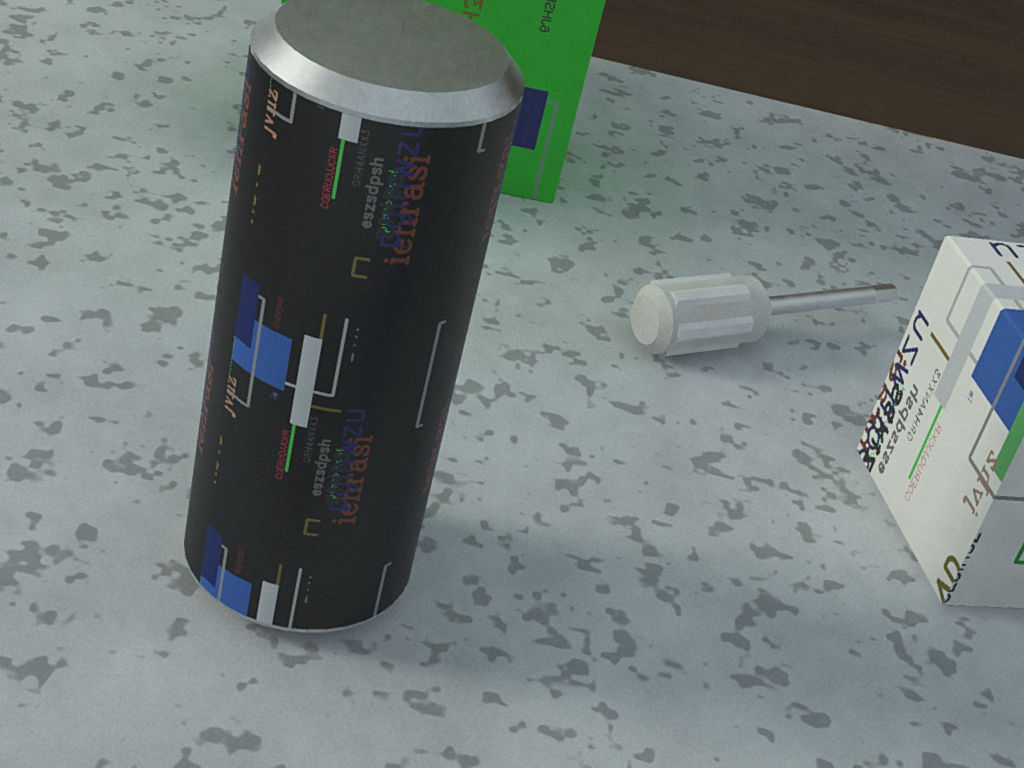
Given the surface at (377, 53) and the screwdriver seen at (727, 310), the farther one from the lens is the screwdriver seen at (727, 310).
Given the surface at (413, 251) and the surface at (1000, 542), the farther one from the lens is the surface at (1000, 542).
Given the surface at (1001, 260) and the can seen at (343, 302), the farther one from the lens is the surface at (1001, 260).
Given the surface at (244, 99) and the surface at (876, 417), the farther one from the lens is the surface at (876, 417).
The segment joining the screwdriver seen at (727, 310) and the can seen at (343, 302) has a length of 20 cm.
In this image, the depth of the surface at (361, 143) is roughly 29 cm.
